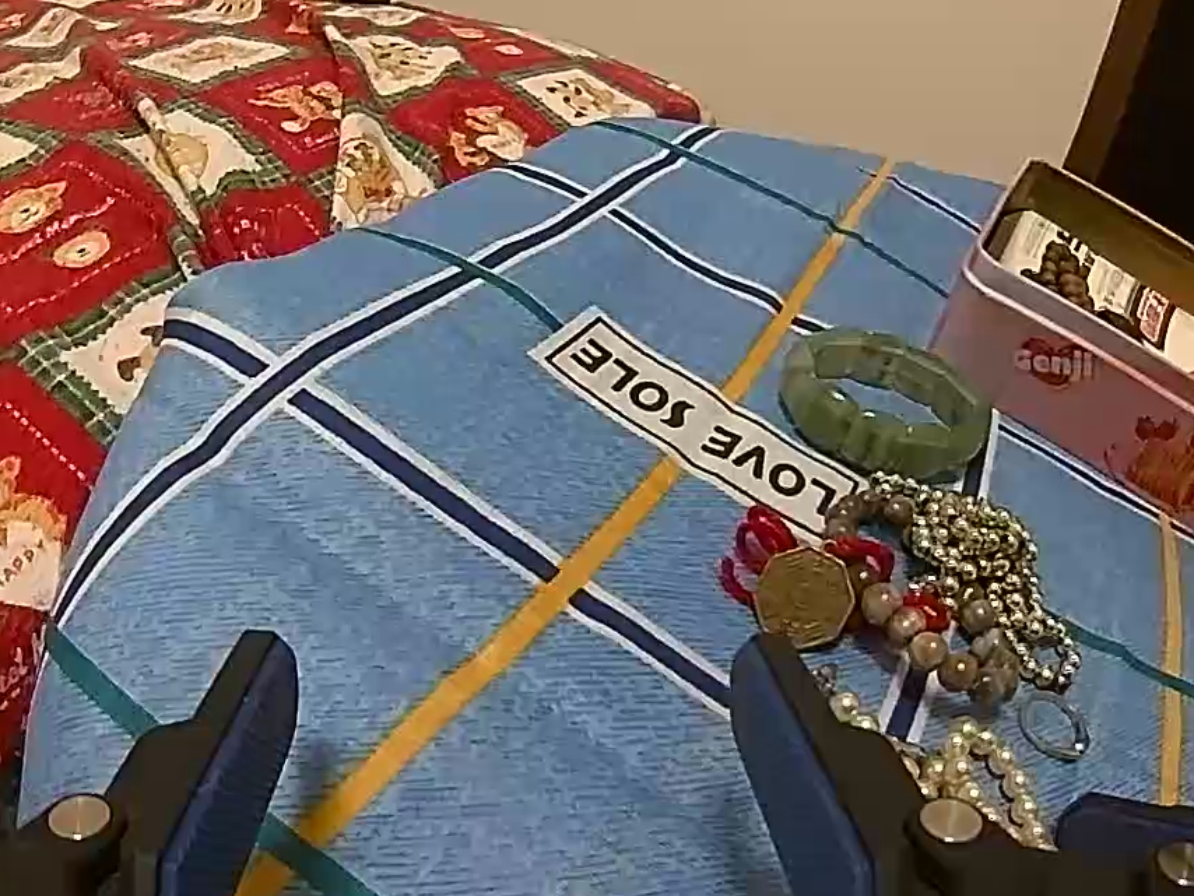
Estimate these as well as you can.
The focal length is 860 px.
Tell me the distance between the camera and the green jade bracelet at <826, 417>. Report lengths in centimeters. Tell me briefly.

Somewhere near 22.6 centimetres.

